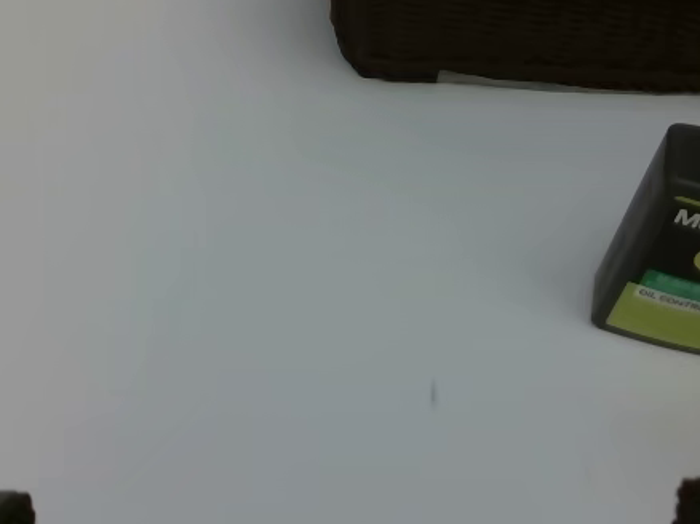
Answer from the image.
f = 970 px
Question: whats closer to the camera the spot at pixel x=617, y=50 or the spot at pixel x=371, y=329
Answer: the spot at pixel x=371, y=329

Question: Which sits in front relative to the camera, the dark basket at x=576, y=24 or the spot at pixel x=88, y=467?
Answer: the spot at pixel x=88, y=467

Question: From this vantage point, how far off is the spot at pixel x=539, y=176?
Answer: 53.7cm

